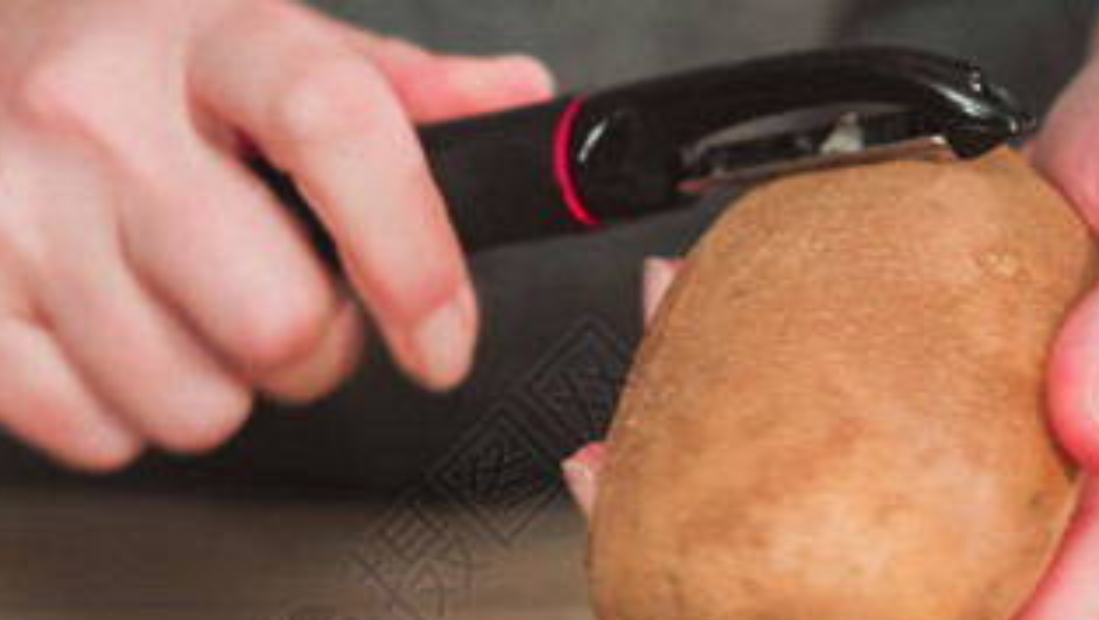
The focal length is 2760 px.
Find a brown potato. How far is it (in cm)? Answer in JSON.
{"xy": [841, 439], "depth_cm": 41.3}
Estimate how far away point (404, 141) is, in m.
0.52
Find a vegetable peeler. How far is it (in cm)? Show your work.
Pixel: (698, 141)
Endpoints: (292, 204), (1006, 92)
Size in the image = √((1006 − 292)² + (204 − 92)²) = 723 px
Actual size ≈ 12.7 cm
Distance = focal length × actual size / size in the image = 2760 × 12.7 / 723 = 48.5 cm
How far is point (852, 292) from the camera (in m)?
0.44
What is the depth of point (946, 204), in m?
0.45
